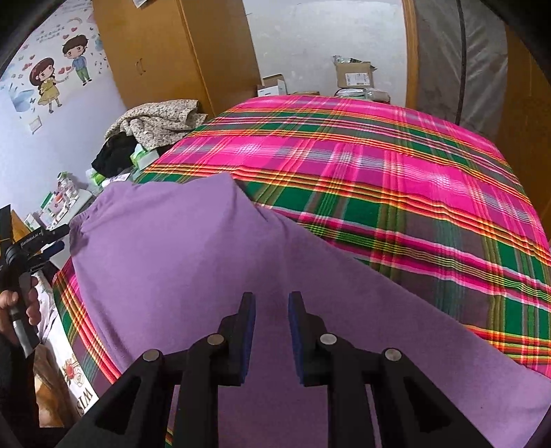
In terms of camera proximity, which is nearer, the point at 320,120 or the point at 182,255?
the point at 182,255

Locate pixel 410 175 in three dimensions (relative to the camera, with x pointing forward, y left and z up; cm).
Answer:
(23.7, -17.8, 6.8)

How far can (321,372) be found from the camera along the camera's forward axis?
0.06 meters

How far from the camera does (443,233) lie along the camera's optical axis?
0.17m

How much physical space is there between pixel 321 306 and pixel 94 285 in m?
0.26

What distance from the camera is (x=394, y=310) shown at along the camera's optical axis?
4.77 inches

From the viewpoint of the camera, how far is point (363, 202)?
0.707 feet

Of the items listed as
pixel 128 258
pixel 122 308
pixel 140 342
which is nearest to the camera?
pixel 140 342

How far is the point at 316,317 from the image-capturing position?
93mm

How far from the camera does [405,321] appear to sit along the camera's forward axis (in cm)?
11.4

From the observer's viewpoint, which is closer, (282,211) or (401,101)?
(282,211)

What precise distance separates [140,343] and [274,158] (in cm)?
28.3

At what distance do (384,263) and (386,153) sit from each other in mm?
195

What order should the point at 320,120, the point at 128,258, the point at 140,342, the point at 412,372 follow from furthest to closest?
the point at 320,120 → the point at 128,258 → the point at 140,342 → the point at 412,372

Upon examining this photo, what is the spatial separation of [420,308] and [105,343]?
273 mm

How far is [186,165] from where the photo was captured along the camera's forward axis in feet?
1.14

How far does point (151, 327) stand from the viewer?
0.14m

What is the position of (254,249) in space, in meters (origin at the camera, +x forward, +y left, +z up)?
(0.173, 0.017, -0.021)

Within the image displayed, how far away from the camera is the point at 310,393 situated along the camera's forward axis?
0.10 metres

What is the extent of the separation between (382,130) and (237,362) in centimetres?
41.6

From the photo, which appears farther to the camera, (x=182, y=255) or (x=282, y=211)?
(x=282, y=211)

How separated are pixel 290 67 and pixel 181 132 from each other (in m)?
0.84

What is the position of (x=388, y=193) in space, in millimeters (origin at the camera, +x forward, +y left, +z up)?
(219, -130, 37)
